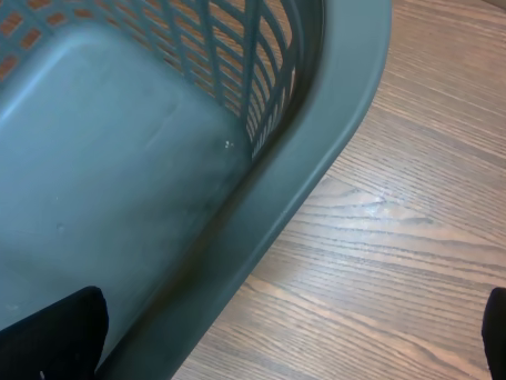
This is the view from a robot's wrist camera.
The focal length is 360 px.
[request] how much to nudge the hand left or right for the basket at 180,90
Roughly is fine.
[reply] left 107 mm
[request] How far forward until the jaws are level with the basket at 180,90? Roughly is fine.
[reply] 285 mm
